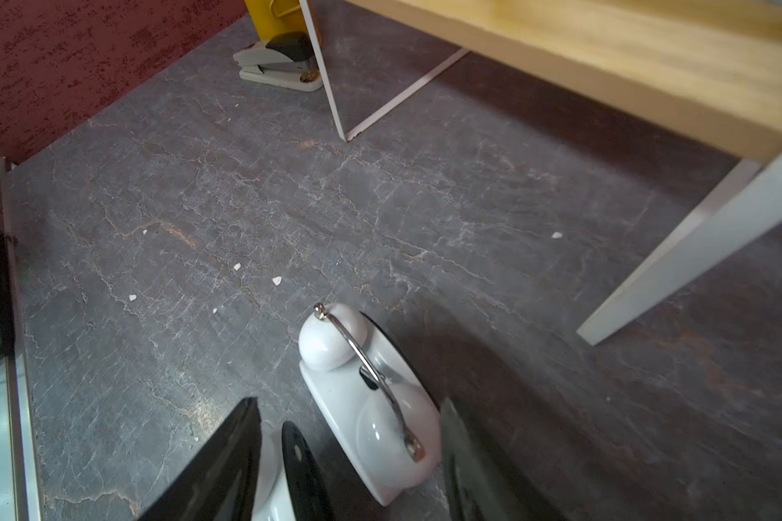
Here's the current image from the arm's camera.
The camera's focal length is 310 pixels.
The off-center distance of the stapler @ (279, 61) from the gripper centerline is 0.096 meters to the left.
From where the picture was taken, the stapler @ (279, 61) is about 0.422 meters away.
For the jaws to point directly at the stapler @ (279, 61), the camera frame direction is up.
